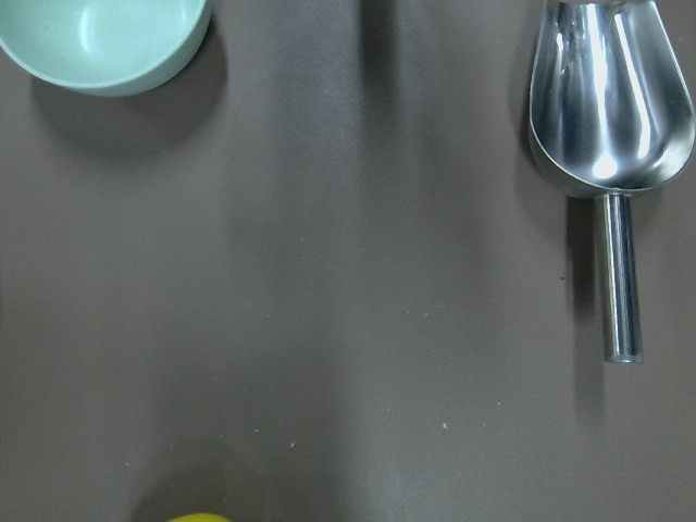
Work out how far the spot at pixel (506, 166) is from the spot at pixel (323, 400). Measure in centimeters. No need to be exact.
19 centimeters
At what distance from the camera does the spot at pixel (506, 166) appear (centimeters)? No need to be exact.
33 centimeters
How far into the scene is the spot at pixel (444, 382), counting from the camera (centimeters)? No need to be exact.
32 centimeters
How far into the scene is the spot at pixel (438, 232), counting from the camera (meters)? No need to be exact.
0.33 meters
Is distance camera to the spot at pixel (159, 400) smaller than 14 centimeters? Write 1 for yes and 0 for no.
0
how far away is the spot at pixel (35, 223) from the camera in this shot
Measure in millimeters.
336 millimeters
